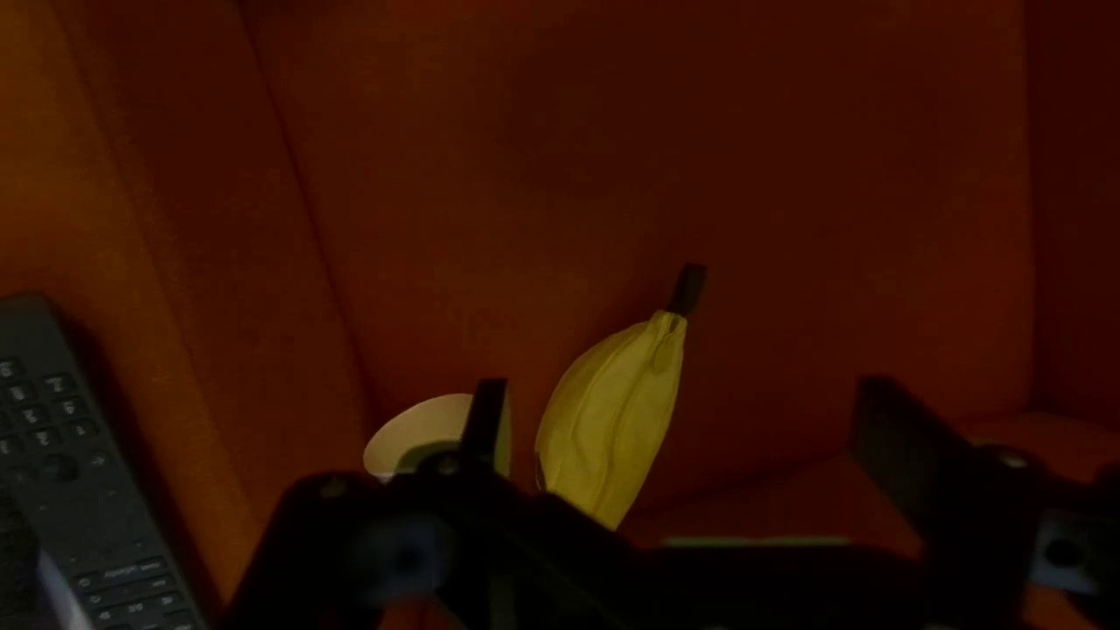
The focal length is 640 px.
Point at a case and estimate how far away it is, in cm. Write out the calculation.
Position in the image: (608, 420)
Endpoints: (575, 360), (674, 406)
Size in pixels = √((674 − 575)² + (406 − 360)²) = 109 px
Real size ≈ 7.8 cm
Distance = focal length × real size / size in pixels = 640 × 7.8 / 109 = 45.8 cm
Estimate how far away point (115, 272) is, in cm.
24.7
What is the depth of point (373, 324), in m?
0.48
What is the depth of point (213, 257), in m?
0.30
